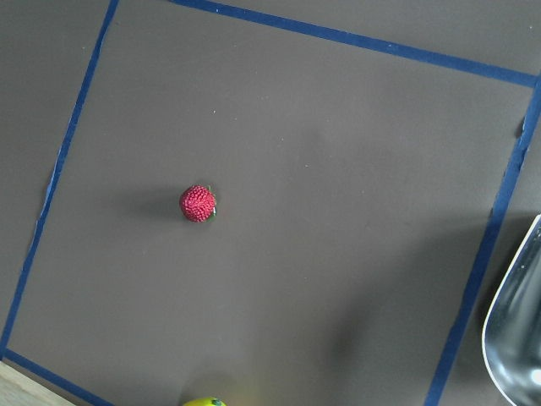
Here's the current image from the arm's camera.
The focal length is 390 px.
Which is further off, the point at (x=14, y=359) or the point at (x=418, y=63)? -> The point at (x=14, y=359)
Which is further off, the point at (x=122, y=124) or the point at (x=512, y=288)? -> The point at (x=122, y=124)
Determine whether the point at (x=450, y=247) is located at a distance greater than 10 centimetres from the camera. Answer yes or no. -> Yes
dist the point at (x=418, y=63) to the point at (x=379, y=88)? A rough figure will do. Write numbers in words. -> Four centimetres
Any idea how far the point at (x=385, y=217) is from the point at (x=122, y=124)? A rough figure will do. Write numbers in words. -> Twenty-seven centimetres
Calculate the distance from the point at (x=450, y=247) to the point at (x=14, y=359). A rough figure will do. Write numbers in words. -> Forty-four centimetres
For this image, determine the depth of the point at (x=385, y=217). A rough figure will do. Write numbers in words. -> Thirty-three centimetres
